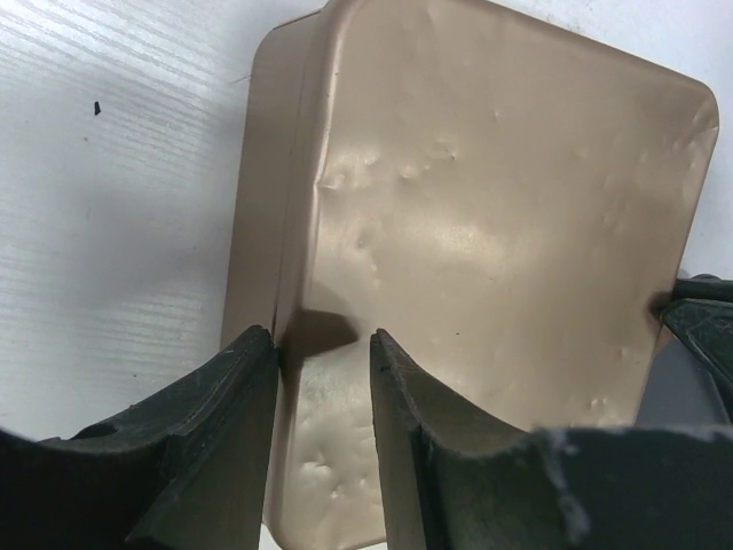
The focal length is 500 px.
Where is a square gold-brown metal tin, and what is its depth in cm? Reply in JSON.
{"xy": [475, 155], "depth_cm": 15.8}
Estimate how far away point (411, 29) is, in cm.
13.8
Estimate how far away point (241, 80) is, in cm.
18.0
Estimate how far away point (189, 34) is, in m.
0.17
